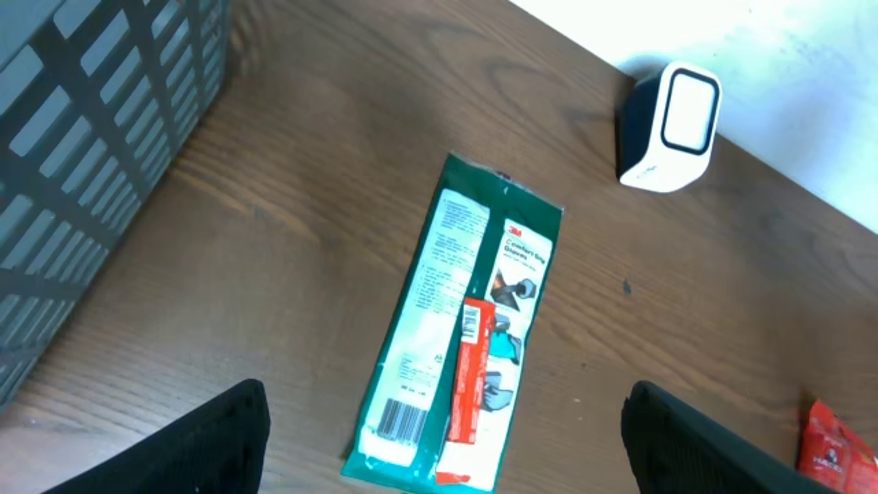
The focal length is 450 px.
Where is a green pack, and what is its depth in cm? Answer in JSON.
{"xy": [489, 233], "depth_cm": 43.1}
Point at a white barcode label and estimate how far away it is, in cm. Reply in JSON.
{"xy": [404, 417], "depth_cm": 36.7}
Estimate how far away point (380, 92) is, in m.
0.43
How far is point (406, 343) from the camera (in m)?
0.38
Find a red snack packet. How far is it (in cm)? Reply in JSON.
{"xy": [837, 459], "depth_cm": 53.1}
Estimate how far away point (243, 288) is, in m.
0.35
